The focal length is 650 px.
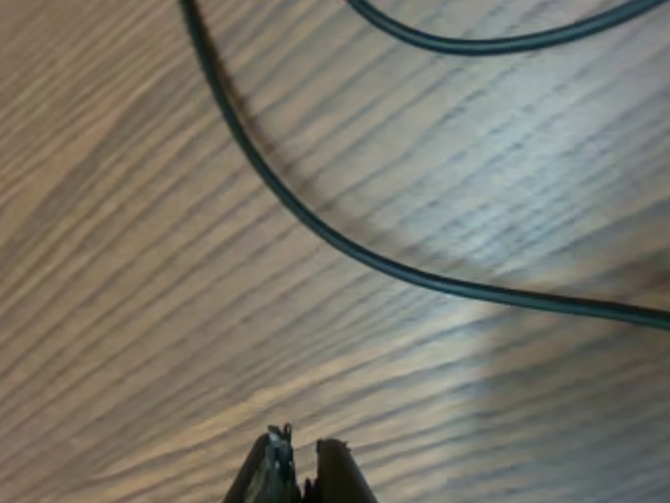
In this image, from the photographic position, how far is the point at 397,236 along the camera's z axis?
0.213 m

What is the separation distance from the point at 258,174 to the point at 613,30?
12.1cm

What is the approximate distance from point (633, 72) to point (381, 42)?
0.076m

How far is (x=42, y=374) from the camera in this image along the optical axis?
0.269 meters

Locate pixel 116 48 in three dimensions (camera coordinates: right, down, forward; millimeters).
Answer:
(-85, -79, 247)

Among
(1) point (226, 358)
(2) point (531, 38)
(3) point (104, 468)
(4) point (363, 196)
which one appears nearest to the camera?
(2) point (531, 38)

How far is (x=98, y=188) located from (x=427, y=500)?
0.168m

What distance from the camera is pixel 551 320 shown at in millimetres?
198

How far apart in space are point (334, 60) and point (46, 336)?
16.4 centimetres

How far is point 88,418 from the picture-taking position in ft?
0.859

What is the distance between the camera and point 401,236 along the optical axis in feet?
0.695

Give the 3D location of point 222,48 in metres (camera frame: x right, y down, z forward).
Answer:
(-0.041, -0.073, 0.231)

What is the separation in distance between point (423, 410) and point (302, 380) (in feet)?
0.142

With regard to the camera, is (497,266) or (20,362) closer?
(497,266)

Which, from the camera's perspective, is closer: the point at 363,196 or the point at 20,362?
the point at 363,196

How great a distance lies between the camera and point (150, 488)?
25.3 centimetres

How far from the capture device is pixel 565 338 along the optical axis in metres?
0.197

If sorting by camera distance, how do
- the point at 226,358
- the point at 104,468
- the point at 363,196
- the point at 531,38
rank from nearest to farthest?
1. the point at 531,38
2. the point at 363,196
3. the point at 226,358
4. the point at 104,468

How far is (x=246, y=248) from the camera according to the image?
23.2 cm

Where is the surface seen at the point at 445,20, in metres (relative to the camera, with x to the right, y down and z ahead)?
(0.035, -0.073, 0.203)

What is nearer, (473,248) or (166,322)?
(473,248)

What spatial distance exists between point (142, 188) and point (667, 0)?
0.185m

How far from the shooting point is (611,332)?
0.192 meters
